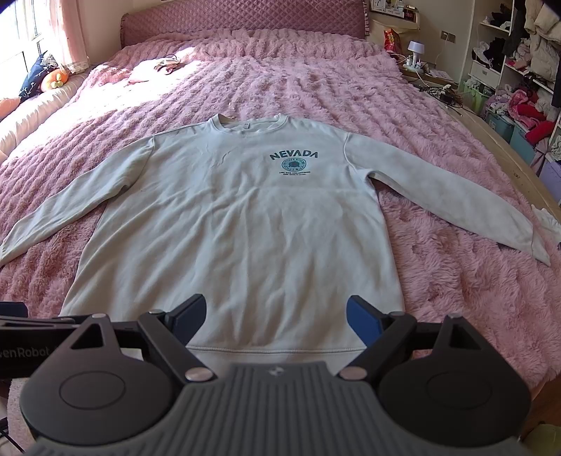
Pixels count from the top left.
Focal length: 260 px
**From where this photo was taken, how far away is the fluffy pink bedspread seen at (350,77) (m)? Leave out the unit.**
0.998

**Estimate, in the real 3D scene, the distance from the fluffy pink bedspread seen at (350,77) to the spot at pixel (395,272). Report lengths in m. Leave out the unit.**
1.033

**At what distance from the camera does the spot at pixel (328,85) appear (m)? Leave out the unit.**
0.898

**Is the camera more than 0.37 m away from the spot at pixel (266,108)?**
Yes.

